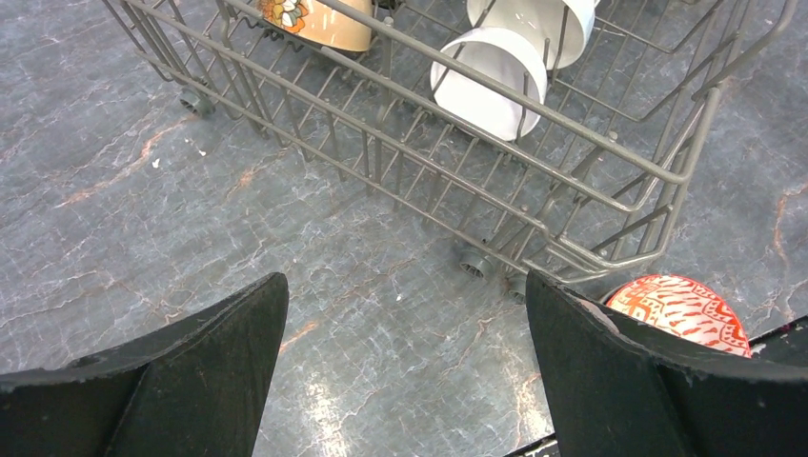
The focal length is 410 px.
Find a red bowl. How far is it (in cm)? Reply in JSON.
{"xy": [666, 300], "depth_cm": 33.5}
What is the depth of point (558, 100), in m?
0.474
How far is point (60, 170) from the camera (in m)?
0.417
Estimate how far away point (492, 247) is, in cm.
32.9
